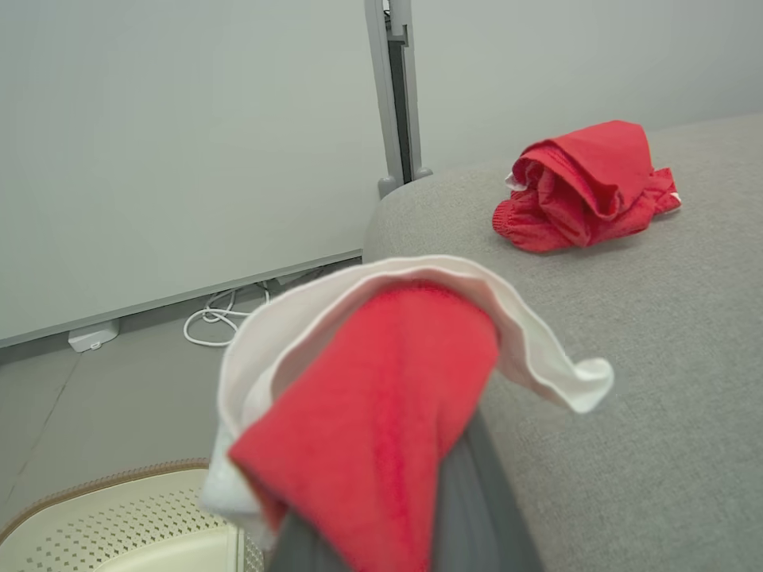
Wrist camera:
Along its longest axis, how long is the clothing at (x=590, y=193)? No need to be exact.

0.13 meters

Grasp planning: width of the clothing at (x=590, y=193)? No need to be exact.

0.09 meters

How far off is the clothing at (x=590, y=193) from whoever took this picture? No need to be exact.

0.28 meters

